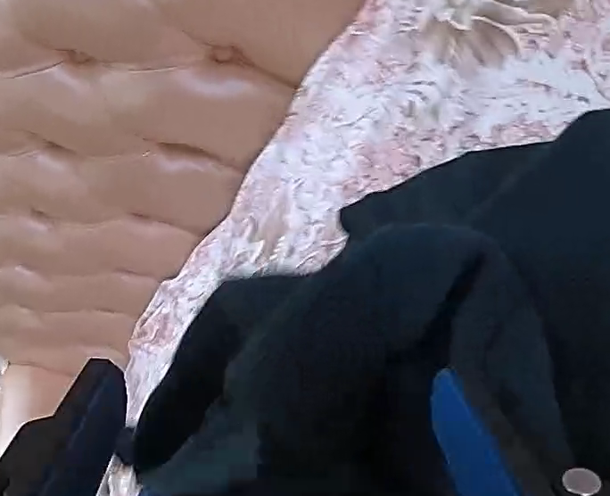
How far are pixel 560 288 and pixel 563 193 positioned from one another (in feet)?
0.098

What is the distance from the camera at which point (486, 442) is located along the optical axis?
87 mm

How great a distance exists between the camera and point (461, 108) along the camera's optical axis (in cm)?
24.8

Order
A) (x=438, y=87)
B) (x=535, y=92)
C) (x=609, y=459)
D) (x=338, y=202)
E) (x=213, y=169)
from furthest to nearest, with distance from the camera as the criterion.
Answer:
(x=213, y=169), (x=338, y=202), (x=438, y=87), (x=535, y=92), (x=609, y=459)

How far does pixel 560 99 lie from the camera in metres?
0.195

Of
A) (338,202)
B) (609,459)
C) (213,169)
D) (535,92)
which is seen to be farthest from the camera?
(213,169)

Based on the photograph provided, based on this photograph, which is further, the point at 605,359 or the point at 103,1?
the point at 103,1

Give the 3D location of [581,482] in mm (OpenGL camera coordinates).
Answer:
(44, -37, -74)

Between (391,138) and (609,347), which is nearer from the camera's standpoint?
(609,347)

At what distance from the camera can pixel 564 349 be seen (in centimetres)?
13.7

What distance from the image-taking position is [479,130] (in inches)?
9.24

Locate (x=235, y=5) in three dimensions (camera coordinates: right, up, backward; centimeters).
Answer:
(-6.1, 21.7, -45.8)

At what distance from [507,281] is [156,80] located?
0.467 m

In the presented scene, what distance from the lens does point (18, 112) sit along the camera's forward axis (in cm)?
54.7

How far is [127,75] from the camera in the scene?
0.514m

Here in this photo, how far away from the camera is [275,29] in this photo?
48.1cm

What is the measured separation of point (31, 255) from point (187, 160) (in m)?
0.332

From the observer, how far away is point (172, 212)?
68.1 centimetres

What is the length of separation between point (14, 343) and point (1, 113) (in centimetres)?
58.8

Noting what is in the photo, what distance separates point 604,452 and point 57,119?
59.1 cm

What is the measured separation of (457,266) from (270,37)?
40.2 cm

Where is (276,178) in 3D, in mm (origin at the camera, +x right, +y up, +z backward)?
(-24, 58, -461)

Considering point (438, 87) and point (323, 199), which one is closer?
point (438, 87)
